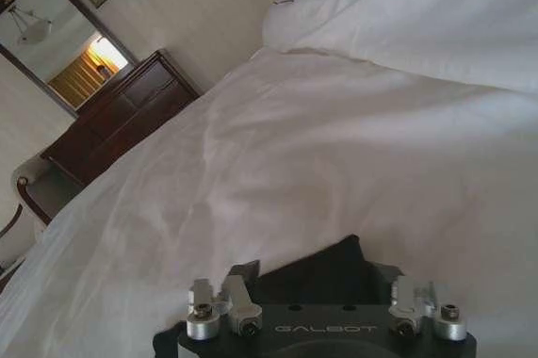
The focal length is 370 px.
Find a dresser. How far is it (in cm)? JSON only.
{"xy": [135, 105], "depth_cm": 273.8}
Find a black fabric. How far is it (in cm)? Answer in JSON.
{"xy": [335, 263], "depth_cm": 23.1}
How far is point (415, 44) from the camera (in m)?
0.364
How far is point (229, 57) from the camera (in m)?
3.199
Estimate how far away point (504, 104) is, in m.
0.252
